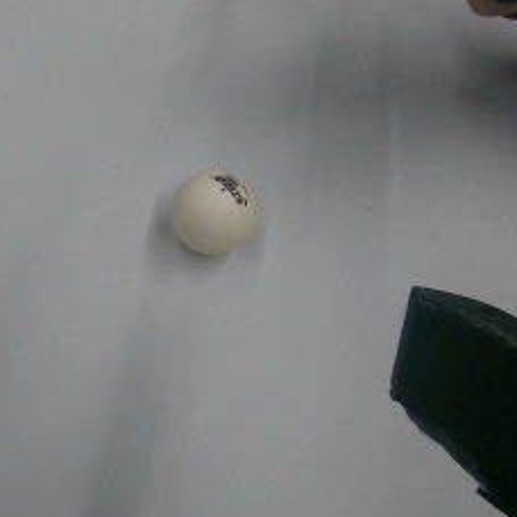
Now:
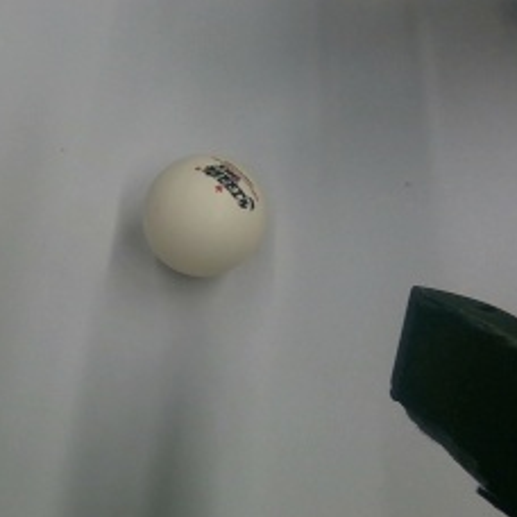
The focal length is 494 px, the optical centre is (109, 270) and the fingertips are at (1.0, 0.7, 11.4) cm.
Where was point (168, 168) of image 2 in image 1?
[190, 177]
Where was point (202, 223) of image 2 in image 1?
[211, 215]
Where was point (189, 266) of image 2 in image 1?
[202, 247]
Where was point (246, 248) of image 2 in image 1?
[243, 233]
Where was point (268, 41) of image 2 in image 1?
[274, 96]
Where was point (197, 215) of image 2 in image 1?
[207, 209]
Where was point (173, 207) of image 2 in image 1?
[191, 204]
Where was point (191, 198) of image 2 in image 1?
[203, 197]
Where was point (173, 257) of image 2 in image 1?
[191, 240]
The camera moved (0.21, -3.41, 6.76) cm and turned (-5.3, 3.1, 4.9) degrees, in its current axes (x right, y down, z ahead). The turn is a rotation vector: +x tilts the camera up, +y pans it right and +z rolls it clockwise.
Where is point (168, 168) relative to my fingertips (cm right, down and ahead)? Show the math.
In image 1: (190, 177)
Lens distortion: small
With the camera's turn undone = (190, 177) rotated by (5.3, -3.1, -4.9) degrees = (154, 124)
Shift in y = 124 - 168 = -44 px
Pixels from centre = 124 - 270 = -146 px
Depth = (focal length * move down - pixels from centre * move ahead) / shift = (494 * (-3.41) - (-146) * 6.76) / (-44) = (-1684.54 - (-986.96)) / (-44) = -697.58 / (-44) = 15.9 cm
Right of the camera = (x - centre x) * depth / focal length = (168 - 109) * 15.9 / 494 = 1.9 cm
Down from the camera = (y - centre y) * depth / focal length = (168 - 270) * 15.9 / 494 = -3.3 cm
From the fingertips = (right, down, depth) - fingertips = (1.9, -3.3, 15.9) - (1.0, 0.7, 11.4) = (0.9, -4.0, 4.5) cm
Would the fingertips close on that exact spot? no
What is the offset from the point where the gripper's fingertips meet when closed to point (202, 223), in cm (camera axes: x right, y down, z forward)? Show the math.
In image 1: (211, 215)
Lens distortion: small
With the camera's turn undone = (211, 215) rotated by (5.3, -3.1, -4.9) degrees = (178, 161)
Shift in y = 161 - 223 = -62 px
Pixels from centre = 161 - 270 = -109 px
Depth = (focal length * move down - pixels from centre * move ahead) / shift = (494 * (-3.41) - (-109) * 6.76) / (-62) = (-1684.54 - (-736.84)) / (-62) = -947.7 / (-62) = 15.3 cm
Right of the camera = (x - centre x) * depth / focal length = (202 - 109) * 15.3 / 494 = 2.9 cm
Down from the camera = (y - centre y) * depth / focal length = (223 - 270) * 15.3 / 494 = -1.5 cm
From the fingertips = (right, down, depth) - fingertips = (2.9, -1.5, 15.3) - (1.0, 0.7, 11.4) = (1.9, -2.2, 3.9) cm
Would the fingertips close on that exact spot? no
